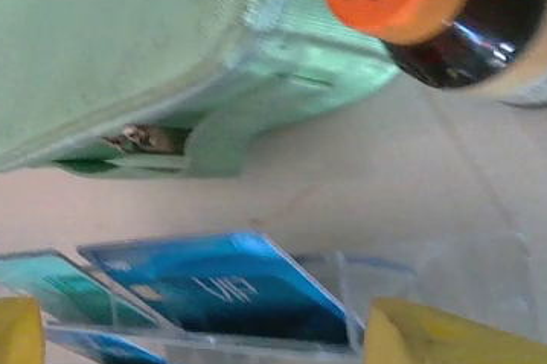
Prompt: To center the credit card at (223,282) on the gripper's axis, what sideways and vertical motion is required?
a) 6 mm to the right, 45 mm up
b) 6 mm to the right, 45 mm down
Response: b

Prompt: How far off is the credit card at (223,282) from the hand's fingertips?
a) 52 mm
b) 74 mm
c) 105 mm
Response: b

